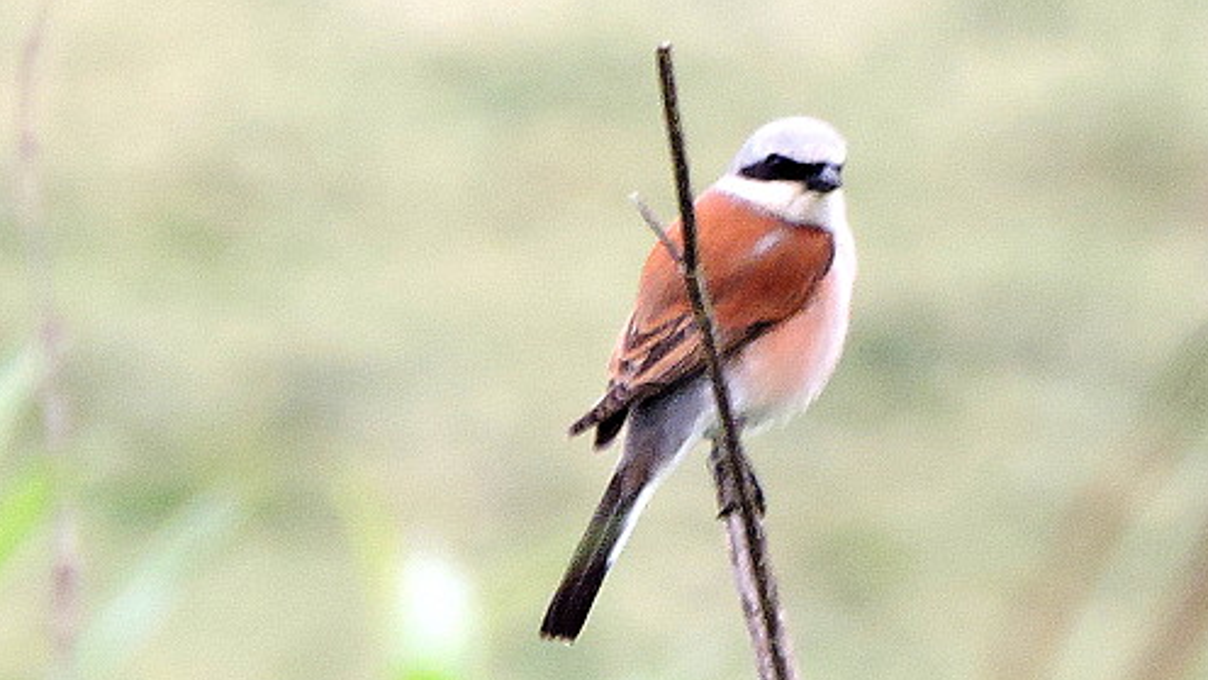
What is the maximum extent of the bird near (756, 327)? Use inches. Use a full sentence. Judging from the image, the bird near (756, 327) is about 6 inches long.
Quick check: width of the bird near (756, 327)? Use inches. Use a full sentence. The real width of the bird near (756, 327) is roughly 2 inches.
From where this photo was taken, how far away is the bird near (756, 327)? Use inches. Use a full sentence. From where the picture was taken, the bird near (756, 327) is about 42 inches away.
